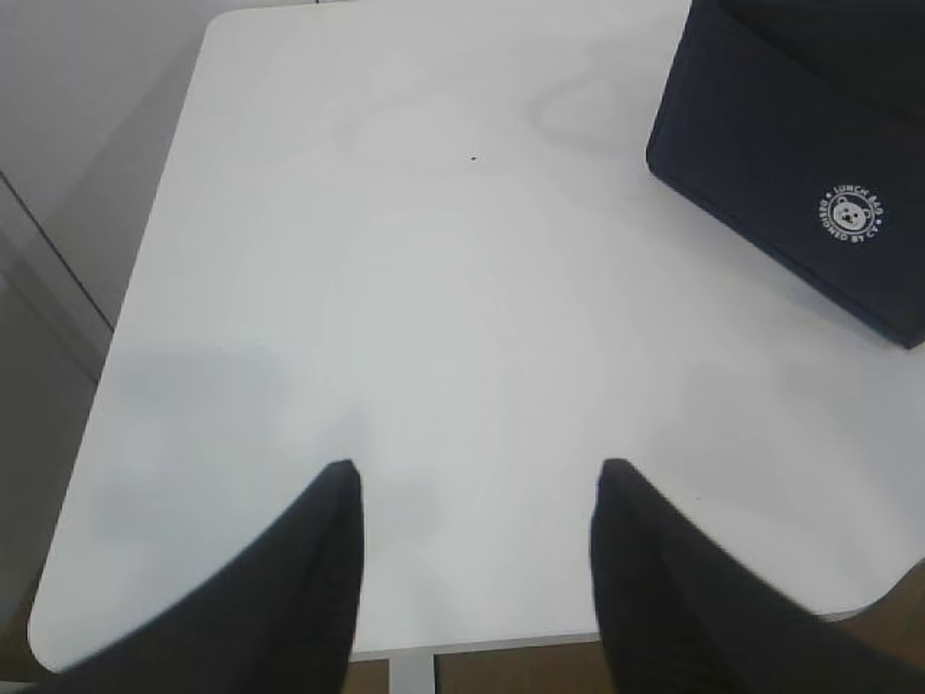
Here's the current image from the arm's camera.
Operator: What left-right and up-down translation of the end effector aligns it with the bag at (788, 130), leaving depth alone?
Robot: 0.160 m right, 0.034 m up.
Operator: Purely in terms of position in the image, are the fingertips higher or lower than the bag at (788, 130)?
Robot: Lower.
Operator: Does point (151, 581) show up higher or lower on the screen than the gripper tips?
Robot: Lower.
